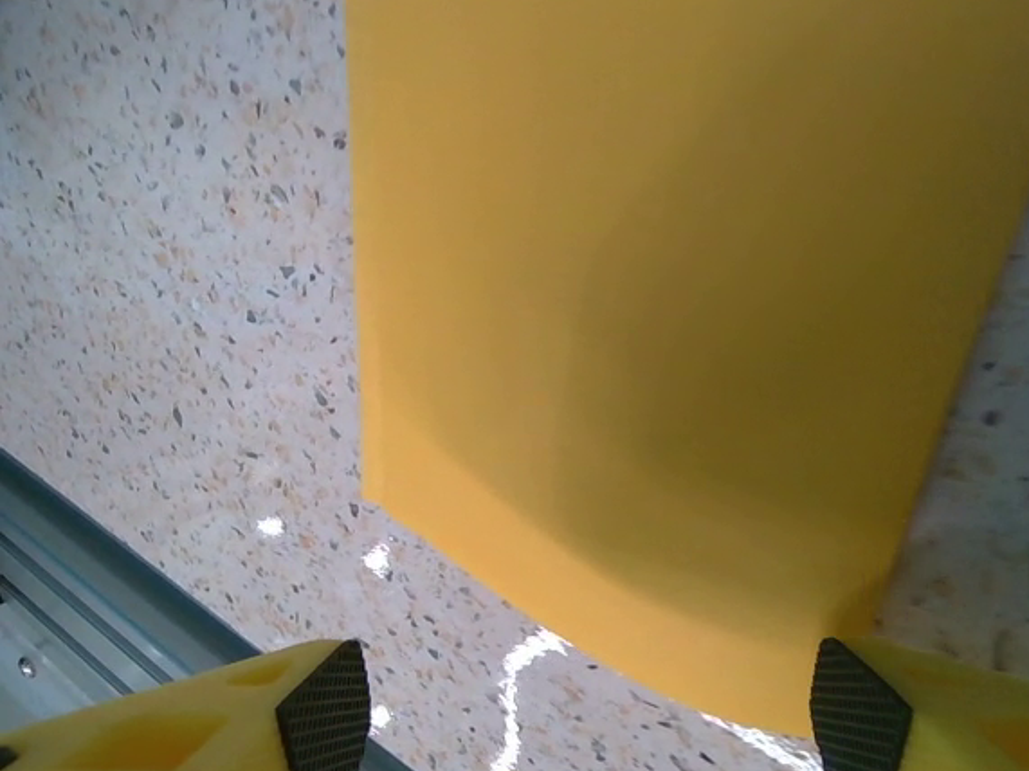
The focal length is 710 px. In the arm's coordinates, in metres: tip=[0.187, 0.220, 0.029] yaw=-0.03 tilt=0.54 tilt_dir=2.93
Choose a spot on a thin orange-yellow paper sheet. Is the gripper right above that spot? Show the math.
Thin orange-yellow paper sheet: at (687, 220)
Going straight down, the gripper lands at: (665, 582)
Error right in the image ≈ 0.002 m
Error up in the image ≈ 0.056 m
Image right, in the arm's axes = (cos(yaw), sin(yaw)) = (cos(-0.03), sin(-0.03)) = (1.000, -0.030)
Image up, in the arm's axes = (-sin(yaw), cos(yaw)) = (0.030, 1.000)
Move = error right × image right + error up × image up = 0.002 × (1.000, -0.030) + 0.056 × (0.030, 1.000) = (0.004, 0.056) m
New position = tip + move = (0.187, 0.220) + (0.004, 0.056) = (0.191, 0.276) m
Distance to move = √(0.004² + 0.056²) = 0.056 m
Lined up (within 0.02 m)? 0.056 ≥ 0.02, so no
